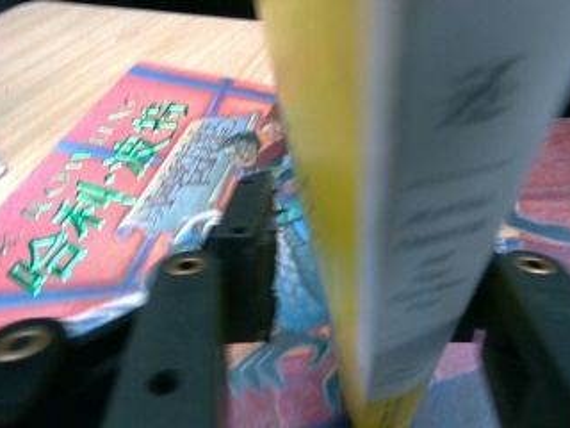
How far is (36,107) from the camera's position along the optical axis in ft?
1.068

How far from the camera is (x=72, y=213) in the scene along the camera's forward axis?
0.527 feet

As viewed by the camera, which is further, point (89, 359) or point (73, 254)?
point (73, 254)

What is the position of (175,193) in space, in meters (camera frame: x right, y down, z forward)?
(-0.046, -0.009, 0.165)

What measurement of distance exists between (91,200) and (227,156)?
5.9 centimetres

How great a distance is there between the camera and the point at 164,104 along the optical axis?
0.197m

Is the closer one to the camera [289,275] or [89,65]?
[289,275]

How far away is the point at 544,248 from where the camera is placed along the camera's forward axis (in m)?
0.135

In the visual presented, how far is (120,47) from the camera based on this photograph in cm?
39.8

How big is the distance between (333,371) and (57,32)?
482 millimetres

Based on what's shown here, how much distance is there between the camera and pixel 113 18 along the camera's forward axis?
457 mm

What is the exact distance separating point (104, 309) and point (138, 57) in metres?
0.317

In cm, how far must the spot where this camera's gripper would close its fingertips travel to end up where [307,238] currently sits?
3.7

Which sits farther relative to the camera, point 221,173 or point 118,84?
point 118,84

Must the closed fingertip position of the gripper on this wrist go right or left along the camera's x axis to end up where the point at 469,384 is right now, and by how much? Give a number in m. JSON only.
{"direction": "right", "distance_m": 0.036}

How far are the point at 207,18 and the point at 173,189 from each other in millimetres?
345

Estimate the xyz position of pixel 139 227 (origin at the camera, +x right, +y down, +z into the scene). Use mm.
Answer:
(-57, 5, 155)

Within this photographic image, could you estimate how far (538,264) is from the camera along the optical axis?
7.1 centimetres

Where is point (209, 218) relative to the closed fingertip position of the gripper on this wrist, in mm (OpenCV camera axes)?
(-48, -5, 45)

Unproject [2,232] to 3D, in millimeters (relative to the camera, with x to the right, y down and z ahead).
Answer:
(-110, 7, 156)

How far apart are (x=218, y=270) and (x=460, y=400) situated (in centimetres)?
8.1

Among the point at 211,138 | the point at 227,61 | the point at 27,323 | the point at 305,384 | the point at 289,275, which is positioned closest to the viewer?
the point at 27,323

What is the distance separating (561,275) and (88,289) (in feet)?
0.456

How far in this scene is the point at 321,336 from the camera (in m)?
0.120

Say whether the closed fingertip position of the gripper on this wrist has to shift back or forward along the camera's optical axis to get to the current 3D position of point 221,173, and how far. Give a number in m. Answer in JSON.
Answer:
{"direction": "forward", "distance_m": 0.060}

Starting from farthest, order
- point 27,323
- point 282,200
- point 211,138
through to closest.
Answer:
point 211,138
point 282,200
point 27,323

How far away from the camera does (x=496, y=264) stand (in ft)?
0.237
